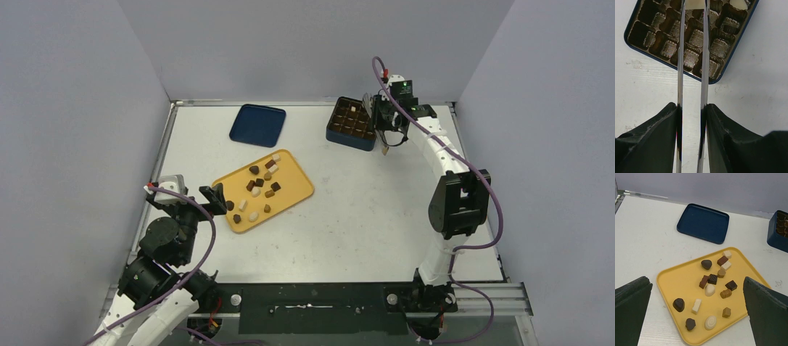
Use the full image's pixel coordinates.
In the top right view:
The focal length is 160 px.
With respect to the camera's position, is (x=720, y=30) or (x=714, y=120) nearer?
(x=714, y=120)

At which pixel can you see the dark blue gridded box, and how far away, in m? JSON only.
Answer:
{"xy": [667, 48], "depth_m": 0.311}

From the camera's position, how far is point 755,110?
0.306m

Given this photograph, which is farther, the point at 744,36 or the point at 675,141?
the point at 744,36

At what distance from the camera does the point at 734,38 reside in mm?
260

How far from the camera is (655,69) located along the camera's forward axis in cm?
32.0

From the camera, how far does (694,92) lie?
315 mm

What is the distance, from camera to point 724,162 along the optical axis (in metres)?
0.061

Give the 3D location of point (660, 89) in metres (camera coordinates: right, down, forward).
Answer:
(-0.085, 0.007, 0.321)

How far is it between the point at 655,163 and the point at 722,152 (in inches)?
1.13

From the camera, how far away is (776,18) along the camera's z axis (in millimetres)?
294

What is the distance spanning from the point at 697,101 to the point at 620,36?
21.3 cm

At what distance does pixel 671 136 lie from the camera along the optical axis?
0.347 ft

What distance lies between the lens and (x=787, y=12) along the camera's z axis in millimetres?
292

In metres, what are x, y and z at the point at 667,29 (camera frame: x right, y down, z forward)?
(-0.066, -0.109, 0.300)

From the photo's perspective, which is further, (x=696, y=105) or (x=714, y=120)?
(x=696, y=105)

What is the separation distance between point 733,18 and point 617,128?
1.083 feet

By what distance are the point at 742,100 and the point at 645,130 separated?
0.252m
